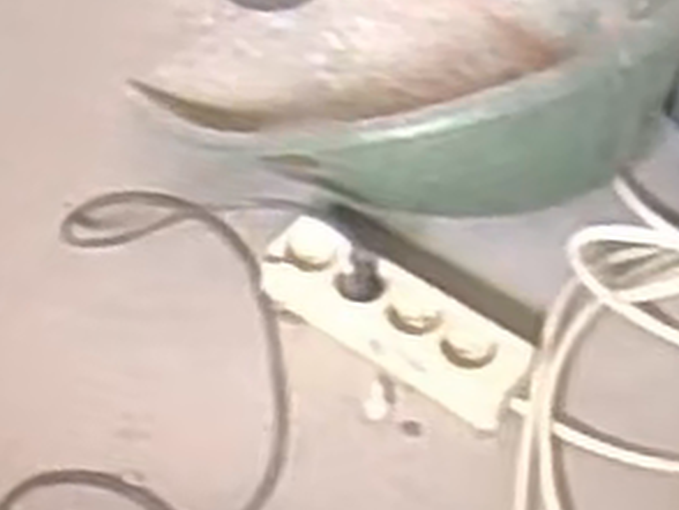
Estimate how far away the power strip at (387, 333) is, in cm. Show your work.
Opposite edges: (271, 240), (525, 384)
Actual size ~ 20.5 cm
Size in the image = sqrt((525 - 271)**2 + (384 - 240)**2) = 292 px
Focal length ~ 1640 px
Depth = focal length * actual size / size in the image = 1640 * 20.5 / 292 = 115.1 cm
